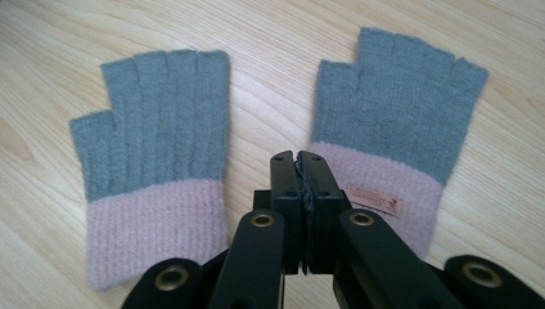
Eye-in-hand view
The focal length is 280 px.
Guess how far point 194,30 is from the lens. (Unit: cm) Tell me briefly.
Point 194,30 appears at a camera distance of 22.5 centimeters.
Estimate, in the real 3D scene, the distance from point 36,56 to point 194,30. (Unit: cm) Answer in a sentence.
Measured point to point, point 36,56 and point 194,30 are 12.7 centimeters apart.
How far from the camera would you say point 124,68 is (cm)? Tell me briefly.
The camera sees point 124,68 at a depth of 20.6 centimeters.
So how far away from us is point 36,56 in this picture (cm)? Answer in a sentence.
In this image, the depth of point 36,56 is roughly 22.0 centimeters.
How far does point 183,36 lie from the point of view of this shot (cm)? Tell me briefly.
The distance between the lens and point 183,36 is 22.3 centimeters.
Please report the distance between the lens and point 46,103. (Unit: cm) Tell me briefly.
Point 46,103 has a depth from the camera of 20.7 centimeters.
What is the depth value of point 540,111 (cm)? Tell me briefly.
The photo places point 540,111 at a depth of 19.5 centimeters.
